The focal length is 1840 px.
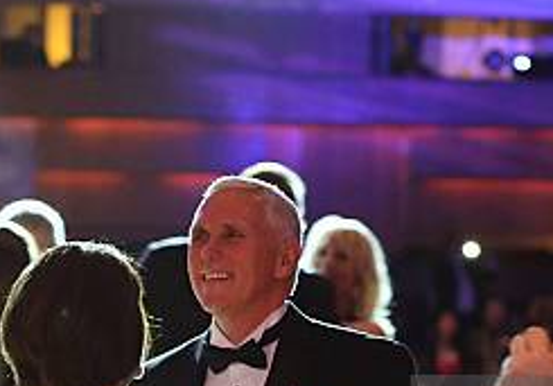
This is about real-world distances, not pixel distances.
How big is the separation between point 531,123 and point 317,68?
139 centimetres

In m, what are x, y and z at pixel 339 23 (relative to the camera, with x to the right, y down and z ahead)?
(0.40, -1.07, 11.68)

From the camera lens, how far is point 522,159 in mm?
11695

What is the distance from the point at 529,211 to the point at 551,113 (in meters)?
0.64

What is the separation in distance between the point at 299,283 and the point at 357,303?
142 cm

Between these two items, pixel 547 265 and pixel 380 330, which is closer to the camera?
pixel 380 330

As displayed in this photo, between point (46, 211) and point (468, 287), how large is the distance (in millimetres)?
6500

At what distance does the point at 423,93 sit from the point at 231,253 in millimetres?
8761

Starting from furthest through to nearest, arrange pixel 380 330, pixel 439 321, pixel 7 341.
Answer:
pixel 439 321
pixel 380 330
pixel 7 341

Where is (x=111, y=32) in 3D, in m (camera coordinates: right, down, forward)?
(-1.02, -0.99, 11.49)

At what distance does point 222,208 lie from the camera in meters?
2.81

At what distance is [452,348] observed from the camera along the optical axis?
10059 millimetres

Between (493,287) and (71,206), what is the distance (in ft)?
8.76

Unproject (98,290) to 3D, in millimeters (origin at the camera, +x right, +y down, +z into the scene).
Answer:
(-241, 131, 2492)

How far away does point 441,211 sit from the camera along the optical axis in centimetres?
1165

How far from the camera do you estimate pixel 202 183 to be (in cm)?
1150

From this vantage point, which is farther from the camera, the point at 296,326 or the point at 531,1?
the point at 531,1

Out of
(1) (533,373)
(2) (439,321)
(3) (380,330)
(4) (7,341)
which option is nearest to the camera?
(1) (533,373)

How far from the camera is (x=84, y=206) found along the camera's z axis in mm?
11430

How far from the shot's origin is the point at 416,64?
11696mm

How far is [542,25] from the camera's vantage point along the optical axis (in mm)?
11805

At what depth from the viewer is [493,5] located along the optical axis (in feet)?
38.6
